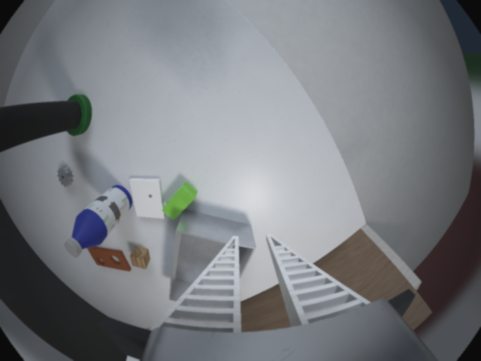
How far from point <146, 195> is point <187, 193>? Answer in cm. Roughly 10 centimetres
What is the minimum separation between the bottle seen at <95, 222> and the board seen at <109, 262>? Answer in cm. Roughly 14 centimetres
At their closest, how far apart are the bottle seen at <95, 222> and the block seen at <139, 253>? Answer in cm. Roughly 10 centimetres
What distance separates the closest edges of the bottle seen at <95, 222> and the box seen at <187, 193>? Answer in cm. Roughly 8 centimetres
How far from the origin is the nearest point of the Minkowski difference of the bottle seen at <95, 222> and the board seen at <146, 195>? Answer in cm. Roughly 1 centimetre
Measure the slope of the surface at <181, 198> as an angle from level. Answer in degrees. Roughly 0°
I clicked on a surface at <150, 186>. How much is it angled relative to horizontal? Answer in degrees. Roughly 0°
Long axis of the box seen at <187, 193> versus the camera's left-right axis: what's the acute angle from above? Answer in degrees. Roughly 45°
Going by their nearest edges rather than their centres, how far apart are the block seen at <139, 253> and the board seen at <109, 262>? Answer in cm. Roughly 5 centimetres
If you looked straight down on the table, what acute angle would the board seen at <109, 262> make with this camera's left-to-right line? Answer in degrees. Roughly 1°
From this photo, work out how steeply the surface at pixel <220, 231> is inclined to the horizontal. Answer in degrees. Roughly 90°
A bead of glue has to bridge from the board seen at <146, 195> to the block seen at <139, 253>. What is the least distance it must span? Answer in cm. Roughly 10 centimetres
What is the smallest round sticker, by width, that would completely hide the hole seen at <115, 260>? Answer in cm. Roughly 4 centimetres
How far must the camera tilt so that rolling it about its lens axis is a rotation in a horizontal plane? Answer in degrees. Roughly 22°
